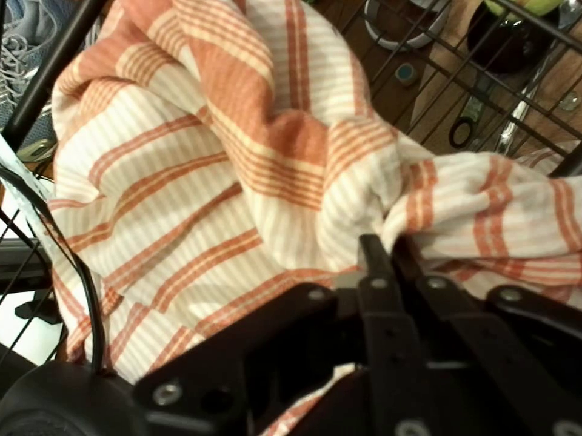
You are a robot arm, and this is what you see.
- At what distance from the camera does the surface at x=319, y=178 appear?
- 7.1 inches.
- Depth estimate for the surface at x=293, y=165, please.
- 7.3 inches.
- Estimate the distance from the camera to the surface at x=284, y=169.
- 7.3 inches.
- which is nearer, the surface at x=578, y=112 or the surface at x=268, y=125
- The surface at x=268, y=125.
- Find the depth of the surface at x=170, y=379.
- 3.5 inches.
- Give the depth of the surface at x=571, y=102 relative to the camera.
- 17.5 inches.
